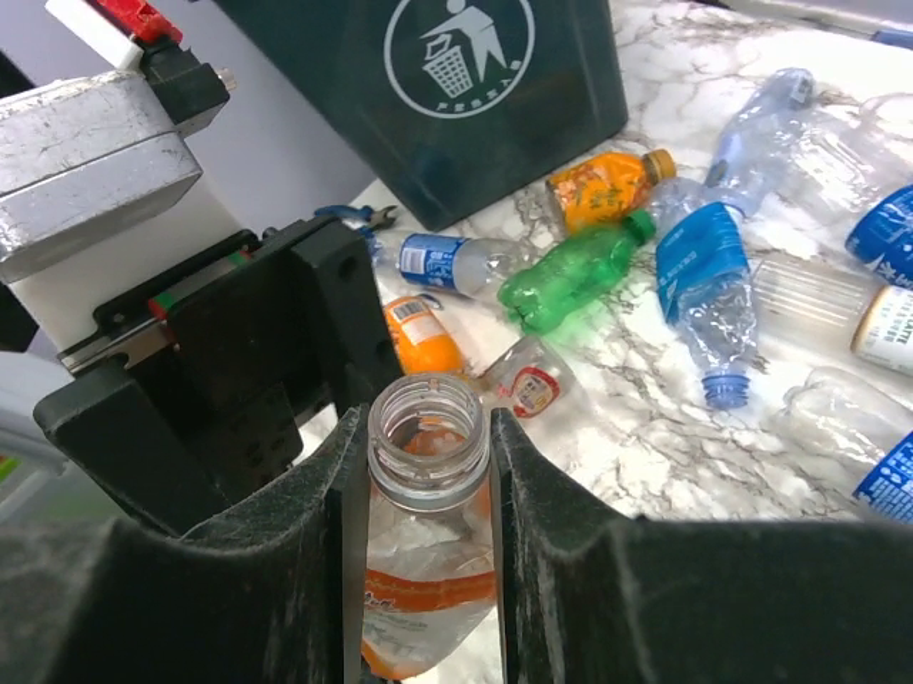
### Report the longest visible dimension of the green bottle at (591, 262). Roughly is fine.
Roughly 0.16 m

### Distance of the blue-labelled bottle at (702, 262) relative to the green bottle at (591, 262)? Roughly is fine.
Roughly 0.09 m

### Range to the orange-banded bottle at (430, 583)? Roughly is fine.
Roughly 0.14 m

